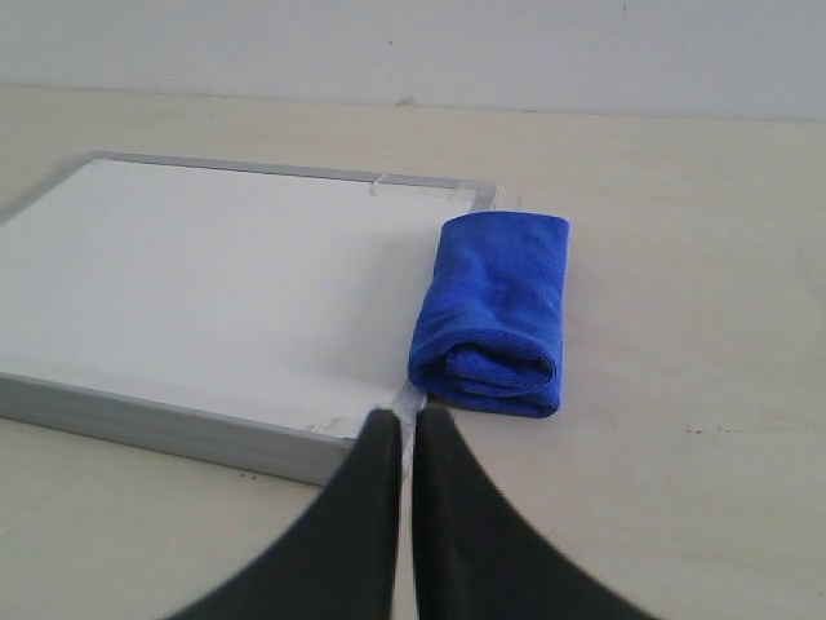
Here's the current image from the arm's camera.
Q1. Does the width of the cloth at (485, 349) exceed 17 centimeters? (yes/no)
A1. no

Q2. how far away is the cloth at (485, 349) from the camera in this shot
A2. Estimated at 328 millimeters.

